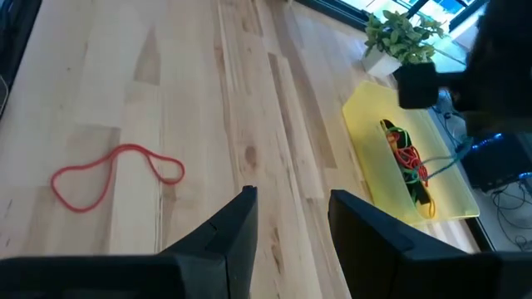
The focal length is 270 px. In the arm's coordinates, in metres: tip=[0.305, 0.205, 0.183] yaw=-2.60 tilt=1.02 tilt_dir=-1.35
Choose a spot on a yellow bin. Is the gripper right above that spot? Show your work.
Yellow bin: at (388, 185)
Where the gripper would land: (191, 269)
Gap right in the picture ≈ 0.270 m
Gap up in the picture ≈ 0.135 m
Picture right, in the arm's axes = (cos(yaw), sin(yaw)) = (cos(-2.60), sin(-2.60)) = (-0.857, -0.516)
Picture up, in the arm's axes = (-sin(yaw), cos(yaw)) = (0.516, -0.857)
Move = gap right × picture right + gap up × picture up = 0.270 × (-0.857, -0.516) + 0.135 × (0.516, -0.857) = (-0.162, -0.255) m
New position = tip + move = (0.305, 0.205) + (-0.162, -0.255) = (0.143, -0.050) m
Distance to move = √((-0.162)² + (-0.255)²) = 0.302 m
Lined up (within 0.02 m)? 0.302 ≥ 0.02, so no
